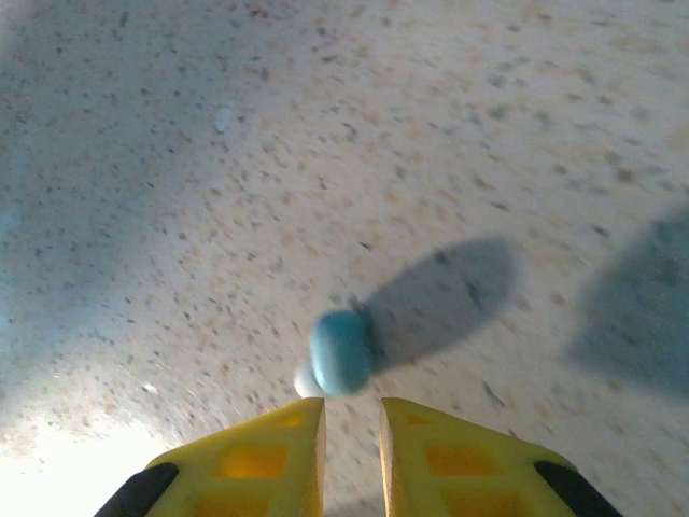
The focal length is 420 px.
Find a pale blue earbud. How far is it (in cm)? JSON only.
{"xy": [342, 352], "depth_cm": 10.3}
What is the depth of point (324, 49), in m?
0.115
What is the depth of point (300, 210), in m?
0.120
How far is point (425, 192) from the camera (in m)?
0.103
